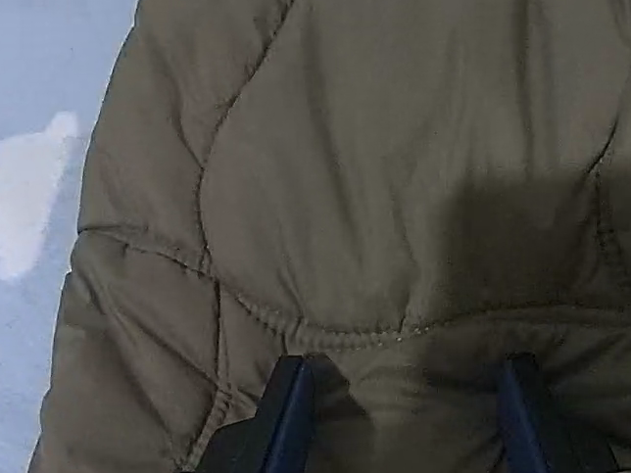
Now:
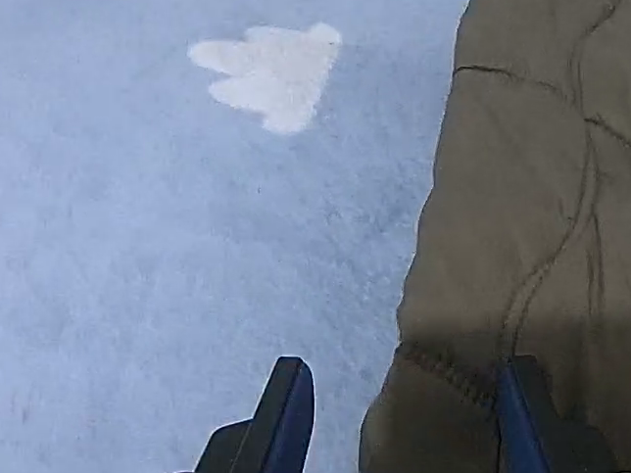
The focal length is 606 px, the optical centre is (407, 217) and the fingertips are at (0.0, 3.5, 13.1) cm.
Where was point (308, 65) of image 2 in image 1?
[41, 177]
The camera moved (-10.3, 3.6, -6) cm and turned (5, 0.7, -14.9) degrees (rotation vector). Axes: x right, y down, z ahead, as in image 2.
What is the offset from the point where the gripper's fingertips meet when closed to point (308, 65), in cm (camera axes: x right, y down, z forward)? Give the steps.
In image 1: (41, 177)
Lens distortion: too large to triangulate
Depth by eye ≈ 28.1 cm
Right of the camera ≈ -4.8 cm
Down from the camera ≈ -7.3 cm
From the fingertips = (right, down, depth) − fingertips = (-4.8, -7.3, 28.1) − (0.0, 3.5, 13.1) = (-4.8, -10.8, 15.0) cm
Between the fingers? no
